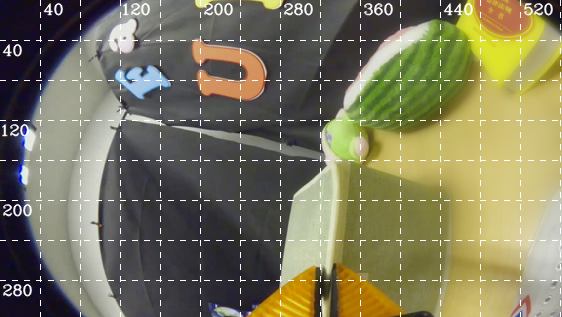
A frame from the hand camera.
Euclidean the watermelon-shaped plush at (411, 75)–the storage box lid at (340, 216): 231 mm.
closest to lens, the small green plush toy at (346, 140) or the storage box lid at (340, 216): The storage box lid.
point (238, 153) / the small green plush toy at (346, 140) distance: 719 mm.
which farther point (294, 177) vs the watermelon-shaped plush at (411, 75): Point (294, 177).
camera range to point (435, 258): 147 mm.
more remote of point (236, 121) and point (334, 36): Point (236, 121).
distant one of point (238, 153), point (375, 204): Point (238, 153).
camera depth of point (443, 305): 114 mm.
